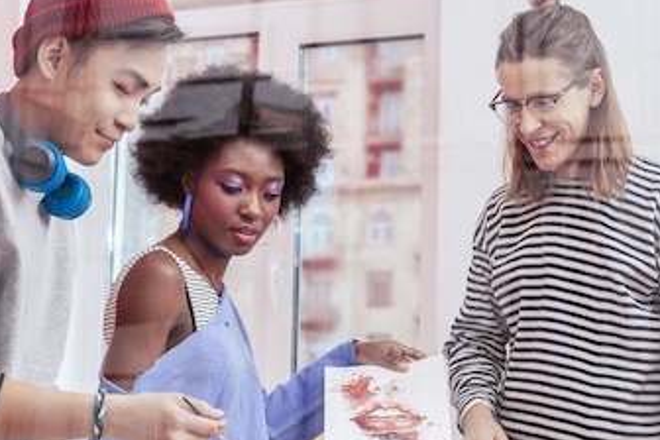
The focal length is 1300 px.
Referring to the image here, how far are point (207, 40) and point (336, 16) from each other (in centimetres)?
25

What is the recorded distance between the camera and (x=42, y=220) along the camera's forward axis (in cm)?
216

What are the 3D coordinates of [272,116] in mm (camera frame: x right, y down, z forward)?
(-102, -182, 2319)

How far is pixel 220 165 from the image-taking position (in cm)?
231

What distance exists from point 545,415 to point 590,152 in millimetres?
439

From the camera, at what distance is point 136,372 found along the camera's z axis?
219cm

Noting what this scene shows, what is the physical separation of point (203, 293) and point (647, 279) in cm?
75

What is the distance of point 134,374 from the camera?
2192 millimetres

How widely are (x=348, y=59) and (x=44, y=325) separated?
2.31 feet

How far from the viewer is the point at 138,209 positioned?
92.2 inches

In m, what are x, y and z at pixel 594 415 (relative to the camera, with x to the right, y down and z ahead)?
(0.42, 0.31, 2.04)

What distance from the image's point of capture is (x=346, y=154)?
2.28 m

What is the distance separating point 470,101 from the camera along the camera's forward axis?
2.21 meters

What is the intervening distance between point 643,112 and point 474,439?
60cm

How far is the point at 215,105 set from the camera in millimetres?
2354

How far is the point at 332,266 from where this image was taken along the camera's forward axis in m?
2.26

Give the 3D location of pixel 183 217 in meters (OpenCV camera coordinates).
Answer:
(-0.26, 0.00, 2.30)

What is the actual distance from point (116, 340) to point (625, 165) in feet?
2.99
